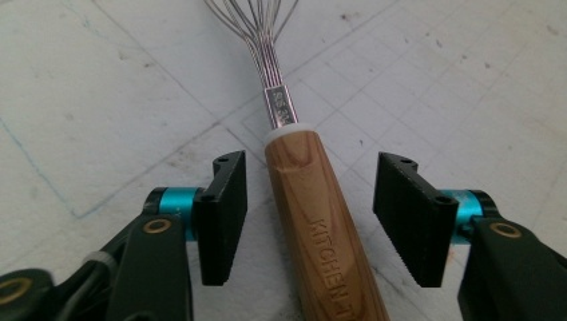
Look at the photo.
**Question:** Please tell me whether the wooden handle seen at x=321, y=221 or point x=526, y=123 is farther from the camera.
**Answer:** point x=526, y=123

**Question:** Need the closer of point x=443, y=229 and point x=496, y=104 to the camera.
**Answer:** point x=443, y=229

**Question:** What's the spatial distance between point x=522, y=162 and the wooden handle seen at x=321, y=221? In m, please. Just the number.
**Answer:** 0.115

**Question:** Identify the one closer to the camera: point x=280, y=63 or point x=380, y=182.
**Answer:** point x=380, y=182

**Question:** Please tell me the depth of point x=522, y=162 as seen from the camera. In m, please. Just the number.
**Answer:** 0.139

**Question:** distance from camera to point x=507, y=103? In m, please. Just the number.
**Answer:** 0.158

